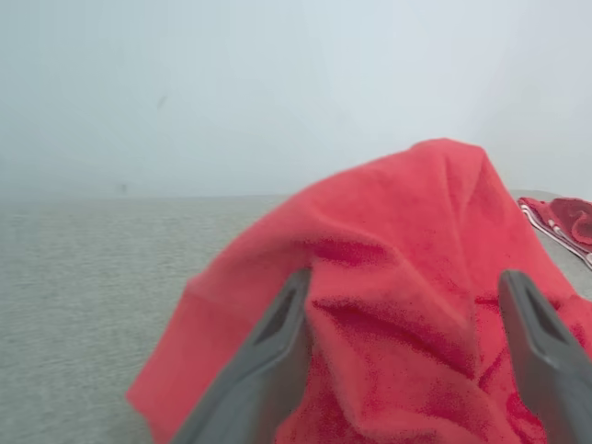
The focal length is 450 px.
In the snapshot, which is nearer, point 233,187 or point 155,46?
point 155,46

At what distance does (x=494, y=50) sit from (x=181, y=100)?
15.08 inches

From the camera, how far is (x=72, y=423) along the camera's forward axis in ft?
0.519

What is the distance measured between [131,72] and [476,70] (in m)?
0.395

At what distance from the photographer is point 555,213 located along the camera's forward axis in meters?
0.389

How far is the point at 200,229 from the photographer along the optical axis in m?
0.283

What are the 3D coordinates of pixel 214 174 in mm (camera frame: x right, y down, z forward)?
(-82, -49, 497)

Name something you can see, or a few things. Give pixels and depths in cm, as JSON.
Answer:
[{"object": "garment", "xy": [403, 223], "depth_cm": 11.5}]

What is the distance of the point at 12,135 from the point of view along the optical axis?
408 millimetres

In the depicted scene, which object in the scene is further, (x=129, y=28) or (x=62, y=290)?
(x=129, y=28)

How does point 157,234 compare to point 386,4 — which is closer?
point 157,234

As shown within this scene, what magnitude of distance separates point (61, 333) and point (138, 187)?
300mm

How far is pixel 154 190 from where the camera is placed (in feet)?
1.582

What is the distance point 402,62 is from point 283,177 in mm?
189

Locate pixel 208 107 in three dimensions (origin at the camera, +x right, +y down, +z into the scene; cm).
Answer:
(-7.9, -10.7, 45.5)

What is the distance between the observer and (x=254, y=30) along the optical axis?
1.417ft

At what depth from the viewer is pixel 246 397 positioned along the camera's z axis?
2.90 inches

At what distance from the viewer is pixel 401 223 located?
0.115 meters
